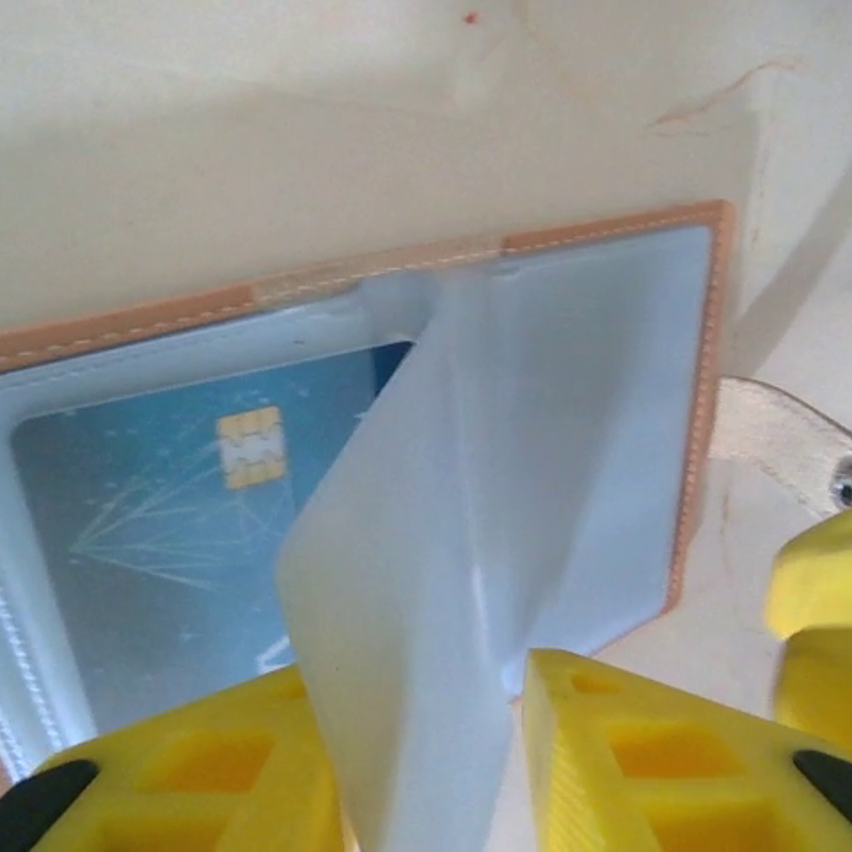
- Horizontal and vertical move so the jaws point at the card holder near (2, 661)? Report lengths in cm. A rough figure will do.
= left by 6 and up by 1
